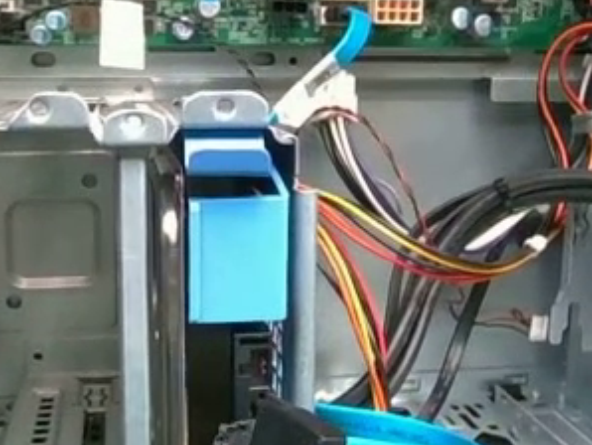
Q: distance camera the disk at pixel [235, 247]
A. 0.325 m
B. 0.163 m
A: B.
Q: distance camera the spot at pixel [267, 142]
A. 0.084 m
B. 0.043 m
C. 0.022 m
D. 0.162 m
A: D.
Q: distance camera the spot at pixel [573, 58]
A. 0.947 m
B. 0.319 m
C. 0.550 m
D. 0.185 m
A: B.
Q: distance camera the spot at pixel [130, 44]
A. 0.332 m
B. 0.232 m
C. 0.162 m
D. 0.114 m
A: B.
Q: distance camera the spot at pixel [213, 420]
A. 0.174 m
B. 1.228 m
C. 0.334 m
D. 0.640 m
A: A.
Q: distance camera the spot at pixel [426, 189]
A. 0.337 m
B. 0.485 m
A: A.
